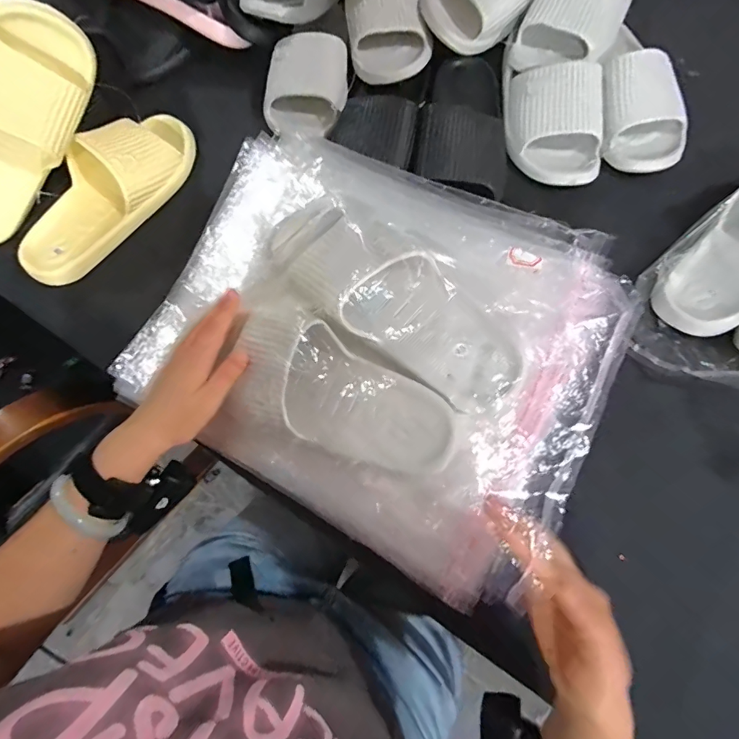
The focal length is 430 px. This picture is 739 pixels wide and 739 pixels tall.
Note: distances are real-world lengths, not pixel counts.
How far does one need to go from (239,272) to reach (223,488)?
88.5 centimetres

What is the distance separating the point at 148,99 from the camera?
2.101 feet

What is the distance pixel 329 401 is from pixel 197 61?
573 mm

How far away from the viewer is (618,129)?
1.740ft

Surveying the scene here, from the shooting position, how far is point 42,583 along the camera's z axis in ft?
1.15

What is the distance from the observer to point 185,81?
634 mm

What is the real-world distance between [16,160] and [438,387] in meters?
0.53

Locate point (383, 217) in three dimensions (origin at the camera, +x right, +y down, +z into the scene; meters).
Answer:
(0.015, -0.158, 0.451)

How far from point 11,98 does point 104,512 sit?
0.44m

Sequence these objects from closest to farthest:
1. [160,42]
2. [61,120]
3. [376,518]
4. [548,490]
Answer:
[548,490], [376,518], [61,120], [160,42]

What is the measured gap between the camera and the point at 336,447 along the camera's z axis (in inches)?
14.87

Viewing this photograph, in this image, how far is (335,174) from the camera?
0.48 m

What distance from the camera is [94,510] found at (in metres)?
0.37

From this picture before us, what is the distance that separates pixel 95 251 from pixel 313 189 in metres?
0.27

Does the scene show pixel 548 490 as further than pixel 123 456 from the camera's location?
No

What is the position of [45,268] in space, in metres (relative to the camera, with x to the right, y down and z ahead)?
(-0.365, -0.114, 0.488)

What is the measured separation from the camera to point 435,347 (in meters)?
0.40

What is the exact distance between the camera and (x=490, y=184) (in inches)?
19.84

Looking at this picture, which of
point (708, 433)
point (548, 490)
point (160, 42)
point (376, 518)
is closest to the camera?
point (548, 490)

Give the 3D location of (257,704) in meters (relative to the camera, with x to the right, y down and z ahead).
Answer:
(-0.075, 0.224, 0.290)

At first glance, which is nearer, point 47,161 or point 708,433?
point 708,433

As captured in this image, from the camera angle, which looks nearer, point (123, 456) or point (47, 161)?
point (123, 456)
